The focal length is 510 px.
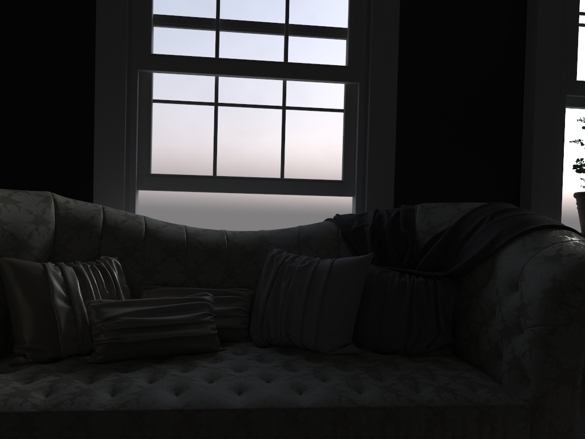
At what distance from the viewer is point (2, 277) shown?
6.88 ft

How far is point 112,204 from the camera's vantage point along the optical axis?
3.02 m

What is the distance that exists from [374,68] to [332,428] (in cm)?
229

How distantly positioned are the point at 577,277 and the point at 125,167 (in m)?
2.43

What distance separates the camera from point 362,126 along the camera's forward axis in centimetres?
322

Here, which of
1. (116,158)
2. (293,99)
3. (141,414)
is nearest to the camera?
(141,414)

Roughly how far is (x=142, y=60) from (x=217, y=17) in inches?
20.8

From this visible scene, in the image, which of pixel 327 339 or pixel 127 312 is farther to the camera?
pixel 327 339

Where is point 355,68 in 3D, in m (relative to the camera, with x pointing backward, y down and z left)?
(-3.20, -1.02, -0.40)

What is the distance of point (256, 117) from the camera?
127 inches

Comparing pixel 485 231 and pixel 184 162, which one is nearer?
pixel 485 231

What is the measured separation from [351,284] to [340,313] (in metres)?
0.14

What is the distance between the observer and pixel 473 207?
95.8 inches

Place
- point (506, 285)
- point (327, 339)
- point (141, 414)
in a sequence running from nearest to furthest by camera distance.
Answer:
point (141, 414), point (506, 285), point (327, 339)

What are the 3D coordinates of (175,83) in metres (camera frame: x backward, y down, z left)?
(-3.15, -0.91, 0.73)

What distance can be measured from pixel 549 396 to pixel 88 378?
5.29 ft

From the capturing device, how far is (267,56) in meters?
3.16

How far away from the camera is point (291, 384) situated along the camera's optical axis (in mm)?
1791

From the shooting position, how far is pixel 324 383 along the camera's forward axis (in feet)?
5.95

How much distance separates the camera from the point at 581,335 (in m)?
1.73

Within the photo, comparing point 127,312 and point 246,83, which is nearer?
point 127,312

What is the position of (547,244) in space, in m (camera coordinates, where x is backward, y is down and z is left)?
(-1.96, 0.06, -0.99)

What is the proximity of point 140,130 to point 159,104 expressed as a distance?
0.20 meters
